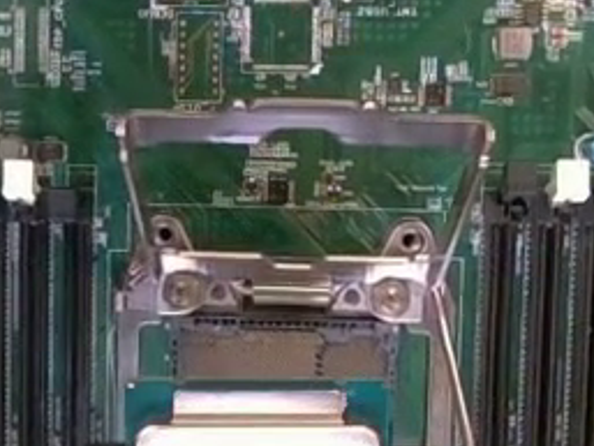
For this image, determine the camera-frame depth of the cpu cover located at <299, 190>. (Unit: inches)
Around 8.2 inches.
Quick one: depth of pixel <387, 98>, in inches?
Somewhere near 8.1 inches.
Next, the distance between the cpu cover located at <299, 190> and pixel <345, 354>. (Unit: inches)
1.5 inches
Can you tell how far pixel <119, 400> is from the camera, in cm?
It's 20.7 centimeters away.
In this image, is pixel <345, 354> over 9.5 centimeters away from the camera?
Yes.
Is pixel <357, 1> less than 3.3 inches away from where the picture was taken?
No.
